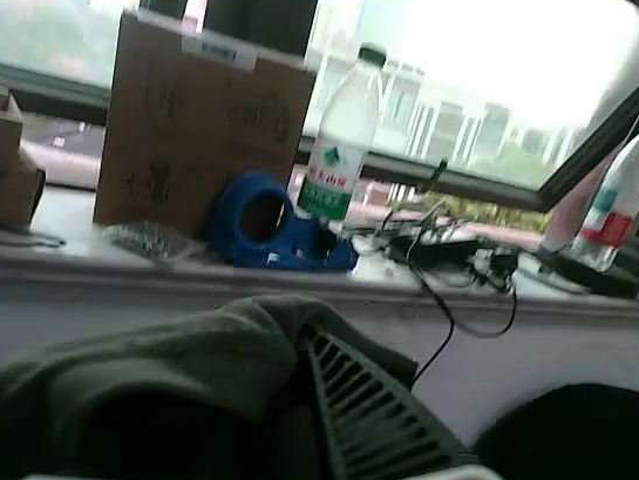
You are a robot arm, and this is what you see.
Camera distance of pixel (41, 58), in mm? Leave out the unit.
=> 681
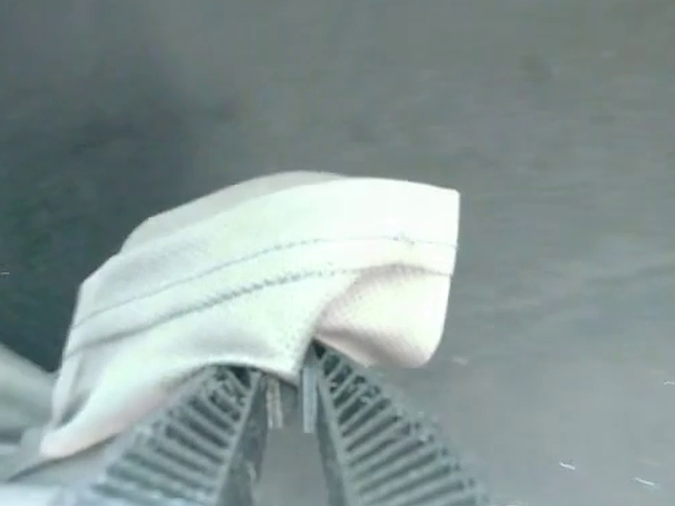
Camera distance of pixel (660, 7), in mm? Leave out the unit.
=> 247
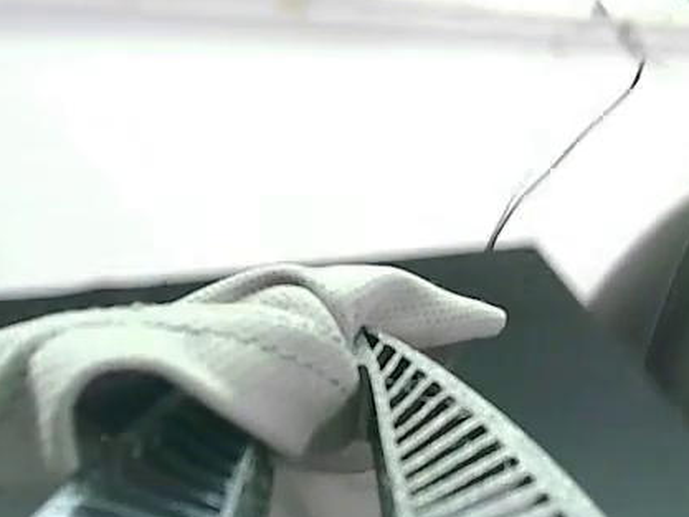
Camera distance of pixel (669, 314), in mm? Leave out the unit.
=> 734
